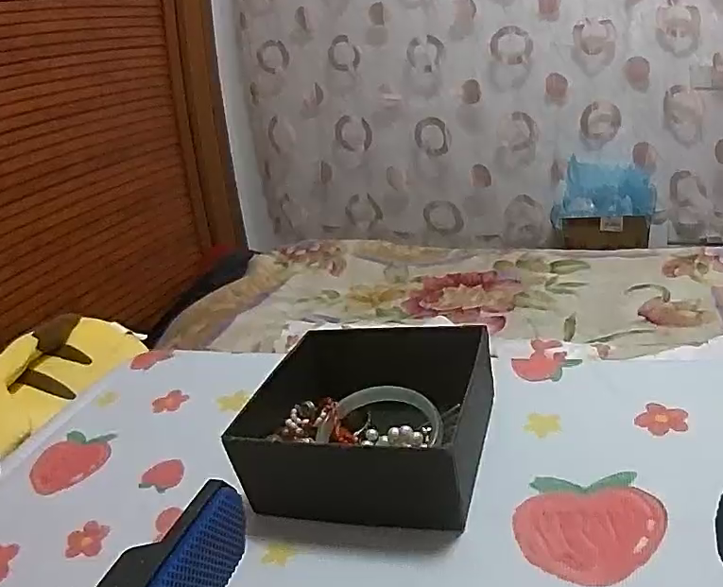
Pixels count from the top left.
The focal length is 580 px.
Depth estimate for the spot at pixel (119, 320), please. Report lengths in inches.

47.6

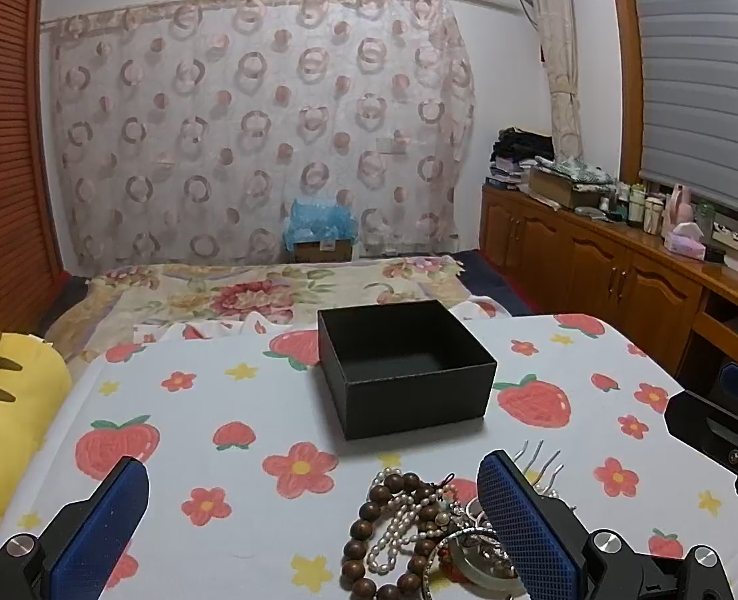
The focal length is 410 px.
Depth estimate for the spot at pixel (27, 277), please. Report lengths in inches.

34.7

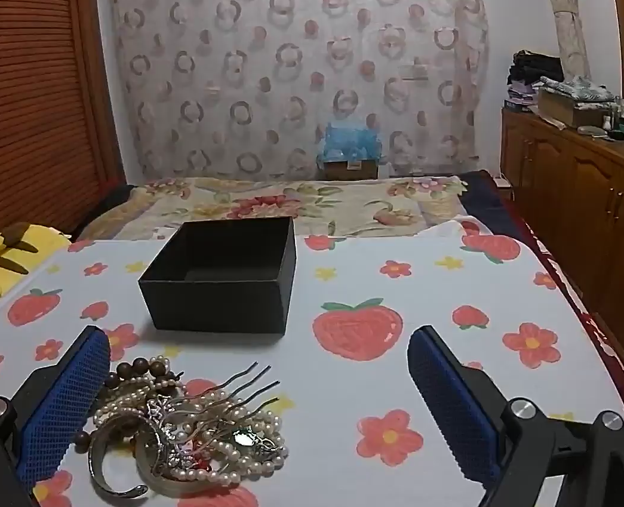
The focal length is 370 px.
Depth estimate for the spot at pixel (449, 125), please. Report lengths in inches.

79.3

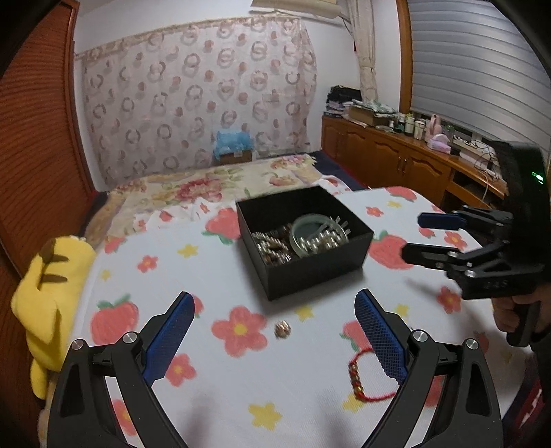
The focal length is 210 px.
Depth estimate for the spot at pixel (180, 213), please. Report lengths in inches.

33.1

